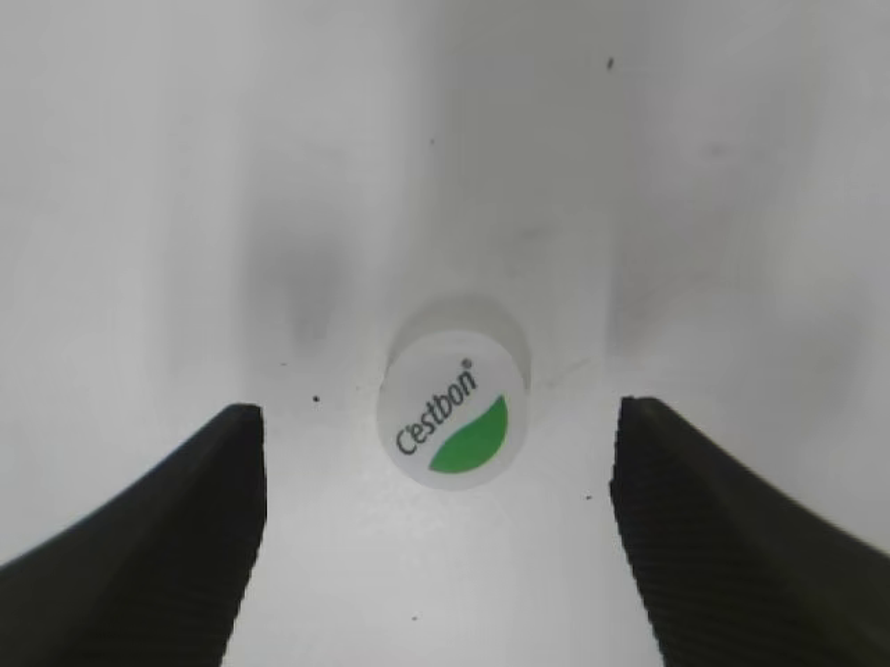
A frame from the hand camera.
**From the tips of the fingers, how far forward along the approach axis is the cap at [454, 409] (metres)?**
0.014 metres

